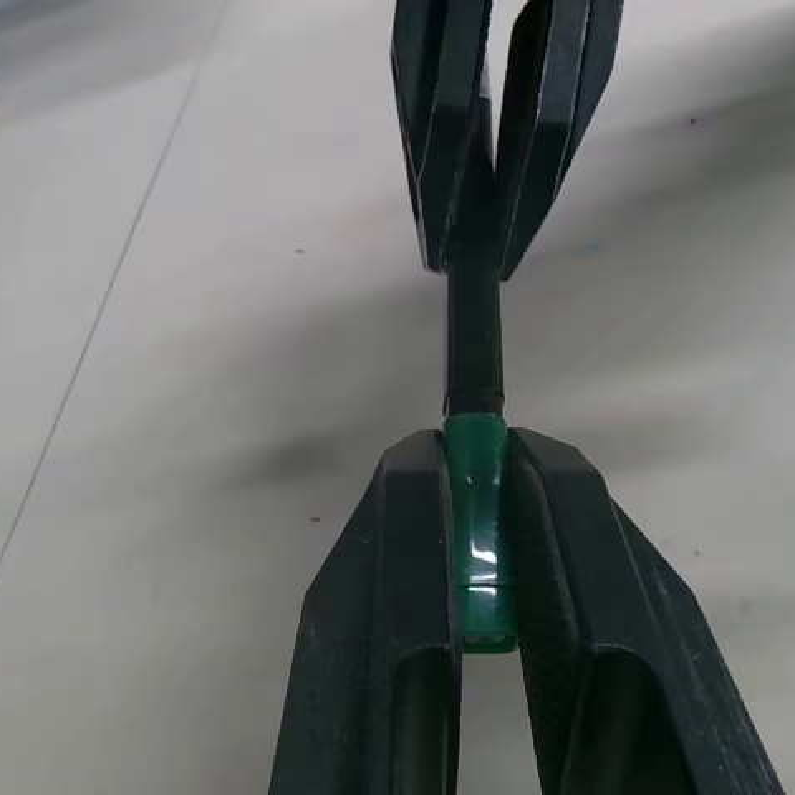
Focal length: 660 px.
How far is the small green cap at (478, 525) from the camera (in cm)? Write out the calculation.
Actual span ~ 3.3 cm
Endpoints: (473, 413), (484, 653)
Span in the image = sqrt((484 - 473)**2 + (653 - 413)**2) = 240 px
Distance = focal length * actual span / span in the image = 660 * 3.3 / 240 = 9.1 cm
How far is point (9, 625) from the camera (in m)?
0.21
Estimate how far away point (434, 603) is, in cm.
6.2
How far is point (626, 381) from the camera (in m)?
0.19
